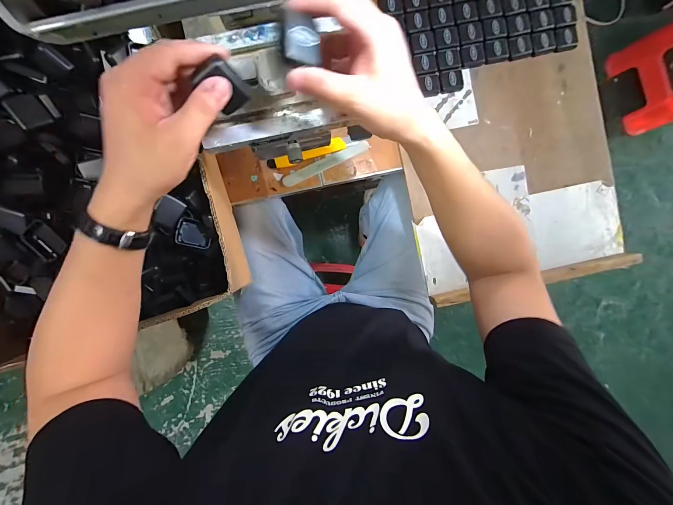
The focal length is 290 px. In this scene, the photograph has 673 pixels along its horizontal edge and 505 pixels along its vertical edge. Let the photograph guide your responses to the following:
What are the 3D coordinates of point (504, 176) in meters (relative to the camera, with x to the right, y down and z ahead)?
(0.325, -0.147, 0.558)

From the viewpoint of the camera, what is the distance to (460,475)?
0.661ft

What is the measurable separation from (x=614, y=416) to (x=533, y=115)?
0.539m

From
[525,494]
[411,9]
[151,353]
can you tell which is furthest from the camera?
[151,353]

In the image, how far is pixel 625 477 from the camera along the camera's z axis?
19.2 cm

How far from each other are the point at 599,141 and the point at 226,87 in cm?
66.6

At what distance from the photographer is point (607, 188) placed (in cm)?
55.9

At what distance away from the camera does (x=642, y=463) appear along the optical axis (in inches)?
7.95

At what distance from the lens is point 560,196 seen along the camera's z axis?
554 millimetres

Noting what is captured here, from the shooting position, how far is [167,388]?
119.5 cm

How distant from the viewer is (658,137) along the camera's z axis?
1.231 m

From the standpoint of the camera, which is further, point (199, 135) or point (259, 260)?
point (259, 260)

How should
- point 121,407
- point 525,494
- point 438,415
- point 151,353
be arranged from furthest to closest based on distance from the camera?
1. point 151,353
2. point 121,407
3. point 438,415
4. point 525,494

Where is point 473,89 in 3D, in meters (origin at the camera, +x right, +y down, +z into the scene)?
(0.263, -0.314, 0.553)

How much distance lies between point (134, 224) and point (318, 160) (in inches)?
13.58

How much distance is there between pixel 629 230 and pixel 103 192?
203.1 cm

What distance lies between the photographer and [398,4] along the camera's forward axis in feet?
1.727

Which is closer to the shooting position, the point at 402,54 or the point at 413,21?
the point at 402,54

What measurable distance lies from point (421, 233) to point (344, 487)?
429 mm

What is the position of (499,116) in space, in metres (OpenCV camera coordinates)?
(0.315, -0.263, 0.556)

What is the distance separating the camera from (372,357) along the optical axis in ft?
1.160

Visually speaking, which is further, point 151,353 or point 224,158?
point 151,353

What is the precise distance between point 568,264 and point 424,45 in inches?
19.62
